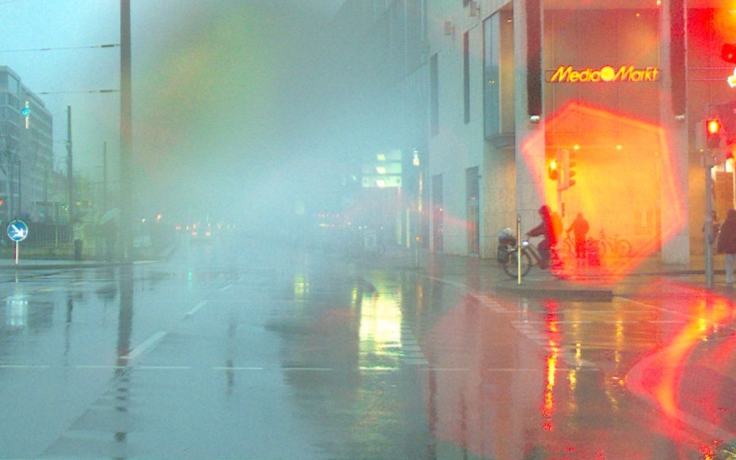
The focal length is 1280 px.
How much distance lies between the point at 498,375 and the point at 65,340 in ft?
77.2

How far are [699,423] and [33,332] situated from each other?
101ft

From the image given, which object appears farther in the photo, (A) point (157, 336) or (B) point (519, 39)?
(B) point (519, 39)

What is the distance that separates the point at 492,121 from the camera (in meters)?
50.3

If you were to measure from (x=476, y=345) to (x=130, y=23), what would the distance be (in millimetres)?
18812

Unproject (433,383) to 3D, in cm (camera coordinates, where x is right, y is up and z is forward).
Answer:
(286, -643, 5670)

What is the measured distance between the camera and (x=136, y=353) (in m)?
13.9

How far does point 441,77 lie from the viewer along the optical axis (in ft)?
197

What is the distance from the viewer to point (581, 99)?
162 ft

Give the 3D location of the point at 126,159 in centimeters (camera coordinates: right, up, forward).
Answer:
(-860, 239, 4502)

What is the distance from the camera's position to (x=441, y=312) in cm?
5693

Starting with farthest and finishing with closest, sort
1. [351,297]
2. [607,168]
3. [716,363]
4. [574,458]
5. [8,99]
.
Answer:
[351,297], [607,168], [8,99], [716,363], [574,458]

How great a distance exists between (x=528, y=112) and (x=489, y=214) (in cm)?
675

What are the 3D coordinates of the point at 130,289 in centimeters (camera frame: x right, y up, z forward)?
(-845, -201, 4517)

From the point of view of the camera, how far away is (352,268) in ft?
187

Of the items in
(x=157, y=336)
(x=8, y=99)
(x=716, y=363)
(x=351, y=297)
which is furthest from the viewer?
(x=351, y=297)

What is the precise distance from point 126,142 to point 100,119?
6163 mm

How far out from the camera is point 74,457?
7.85 meters

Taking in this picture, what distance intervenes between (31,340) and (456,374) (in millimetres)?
23252

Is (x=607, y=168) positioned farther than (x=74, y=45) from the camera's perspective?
Yes

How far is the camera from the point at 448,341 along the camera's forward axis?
5796 centimetres

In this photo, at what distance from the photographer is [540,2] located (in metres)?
45.7

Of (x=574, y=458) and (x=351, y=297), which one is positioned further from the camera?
(x=351, y=297)
